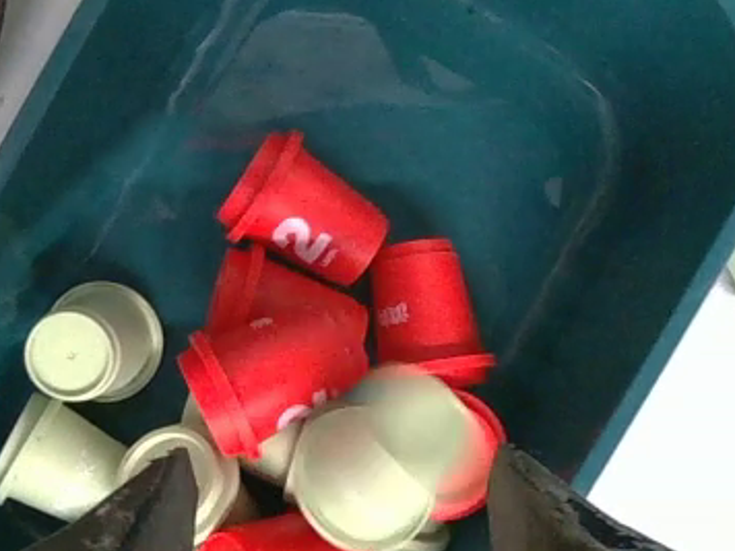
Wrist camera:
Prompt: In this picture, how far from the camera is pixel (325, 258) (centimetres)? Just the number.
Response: 23.0

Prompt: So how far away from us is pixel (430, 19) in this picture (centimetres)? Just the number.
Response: 25.5

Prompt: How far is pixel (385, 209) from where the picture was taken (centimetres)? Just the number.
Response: 25.5

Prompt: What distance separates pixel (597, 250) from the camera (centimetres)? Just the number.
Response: 25.5

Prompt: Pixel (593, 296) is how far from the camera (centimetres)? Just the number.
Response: 24.6

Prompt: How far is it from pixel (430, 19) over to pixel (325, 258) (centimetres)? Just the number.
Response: 8.3

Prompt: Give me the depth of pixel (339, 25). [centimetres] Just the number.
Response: 25.2

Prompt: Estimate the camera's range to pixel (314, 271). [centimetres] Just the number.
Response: 23.3

